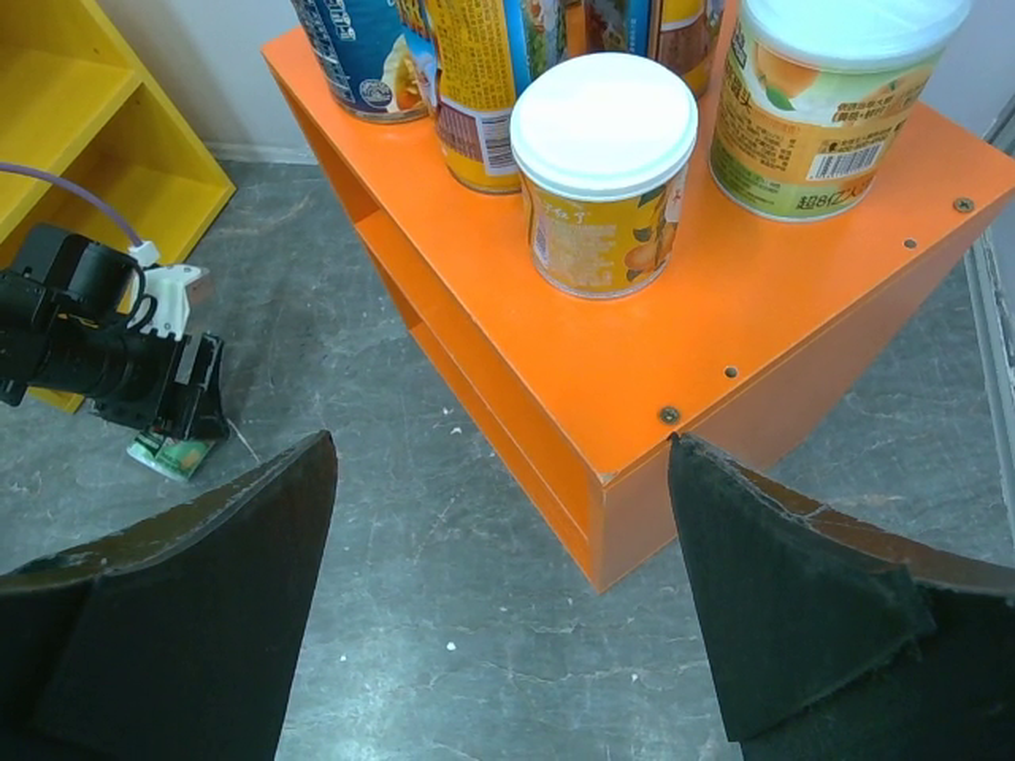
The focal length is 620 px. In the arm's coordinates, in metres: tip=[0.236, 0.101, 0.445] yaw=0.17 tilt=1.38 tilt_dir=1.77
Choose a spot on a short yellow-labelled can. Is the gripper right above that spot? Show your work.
Short yellow-labelled can: pixel (605, 130)
Spot straight below the gripper: (575, 635)
Error right in the image ≈ 0.034 m
Error up in the image ≈ 0.122 m
Image right, in the arm's axes = (cos(yaw), sin(yaw)) = (cos(0.17), sin(0.17)) = (0.986, 0.169)
Image up, in the arm's axes = (-sin(yaw), cos(yaw)) = (-0.169, 0.986)
Move = error right × image right + error up × image up = 0.034 × (0.986, 0.169) + 0.122 × (-0.169, 0.986) = (0.013, 0.126) m
Target = tip + move = (0.236, 0.101) + (0.013, 0.126) = (0.249, 0.227) m
Length of the move = √(0.013² + 0.126²) = 0.127 m
Lined up (within 0.02 m)? 0.127 ≥ 0.02, so no
